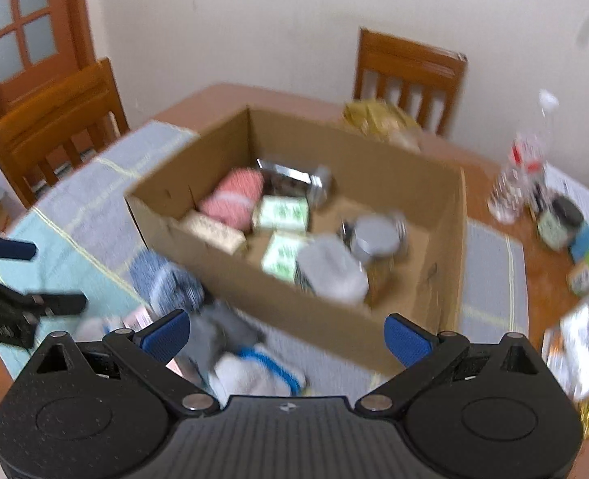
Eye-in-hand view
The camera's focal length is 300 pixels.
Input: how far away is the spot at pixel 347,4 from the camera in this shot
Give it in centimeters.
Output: 84.8 cm.
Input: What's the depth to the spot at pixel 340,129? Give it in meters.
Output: 0.347 m.
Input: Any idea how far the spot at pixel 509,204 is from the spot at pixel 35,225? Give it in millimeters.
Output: 766 mm.
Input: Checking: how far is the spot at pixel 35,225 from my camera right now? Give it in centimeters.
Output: 35.5 cm.
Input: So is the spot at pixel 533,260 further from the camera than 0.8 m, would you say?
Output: No.
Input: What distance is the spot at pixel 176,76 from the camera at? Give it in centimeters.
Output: 138.2 cm.
